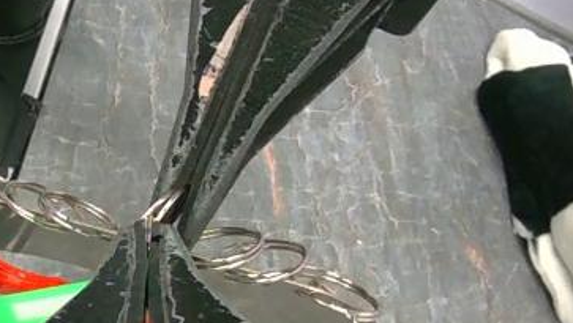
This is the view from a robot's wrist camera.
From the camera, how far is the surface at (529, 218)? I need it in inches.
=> 22 inches.
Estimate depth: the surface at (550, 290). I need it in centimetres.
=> 55 centimetres.
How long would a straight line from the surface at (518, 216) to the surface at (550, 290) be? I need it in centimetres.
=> 6 centimetres.
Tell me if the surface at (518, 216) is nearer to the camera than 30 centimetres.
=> No.
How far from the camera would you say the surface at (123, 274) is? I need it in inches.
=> 4 inches.
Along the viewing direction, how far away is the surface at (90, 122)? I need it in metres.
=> 0.40 metres.
